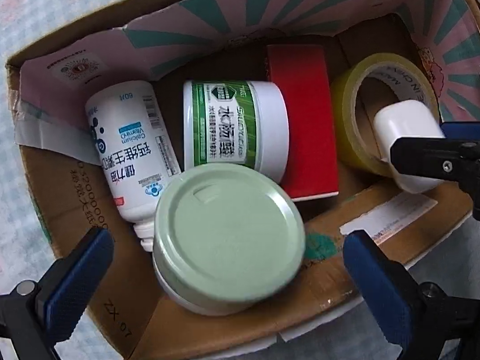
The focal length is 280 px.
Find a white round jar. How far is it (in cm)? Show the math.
Location: (235, 122)
Opposite edges: (184, 131), (288, 131)
Size in pixels = 288 - 184 = 104 px
True size: about 5.5 cm
Distance = focal length * true size / size in pixels = 280 * 5.5 / 104 = 14.8 cm
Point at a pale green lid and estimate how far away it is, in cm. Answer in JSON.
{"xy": [228, 229], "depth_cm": 11.6}
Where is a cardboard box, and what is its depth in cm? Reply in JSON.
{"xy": [145, 327], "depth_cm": 13.4}
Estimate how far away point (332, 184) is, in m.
0.172
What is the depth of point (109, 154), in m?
0.152
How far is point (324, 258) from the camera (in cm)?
14.7
